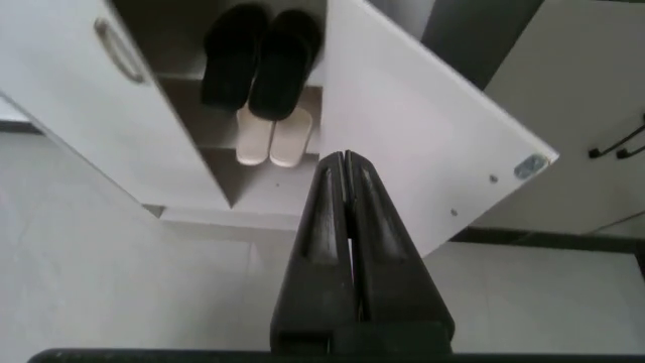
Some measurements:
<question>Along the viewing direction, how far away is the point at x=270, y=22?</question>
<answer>I'd say 61.0 cm.</answer>
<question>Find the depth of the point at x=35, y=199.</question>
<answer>111.8 cm, roughly.</answer>
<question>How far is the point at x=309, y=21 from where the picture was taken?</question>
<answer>Roughly 58.9 cm.</answer>
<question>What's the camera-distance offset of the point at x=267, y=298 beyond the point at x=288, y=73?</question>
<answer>Close to 44.0 cm.</answer>
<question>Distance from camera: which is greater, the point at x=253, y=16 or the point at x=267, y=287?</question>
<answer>The point at x=267, y=287 is deeper.</answer>
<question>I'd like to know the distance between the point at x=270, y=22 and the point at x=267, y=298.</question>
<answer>approx 77.0 cm</answer>
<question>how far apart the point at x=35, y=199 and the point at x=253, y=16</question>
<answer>Around 105.8 cm.</answer>
